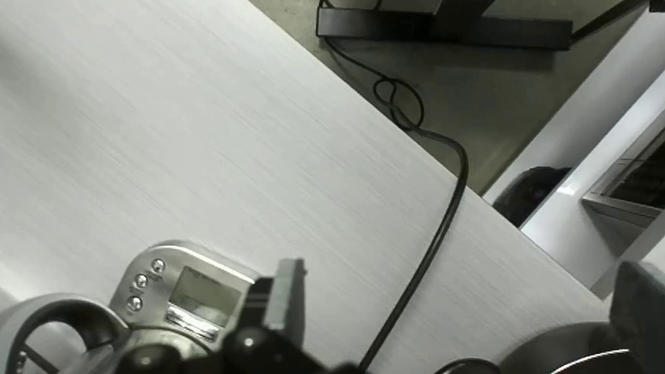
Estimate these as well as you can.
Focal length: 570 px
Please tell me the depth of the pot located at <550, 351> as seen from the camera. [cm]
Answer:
50.9
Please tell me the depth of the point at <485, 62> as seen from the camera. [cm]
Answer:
153.7
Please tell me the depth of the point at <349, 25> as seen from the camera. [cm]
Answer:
149.9
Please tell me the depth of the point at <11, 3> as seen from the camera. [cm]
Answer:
59.0
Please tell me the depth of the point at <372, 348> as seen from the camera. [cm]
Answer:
57.8
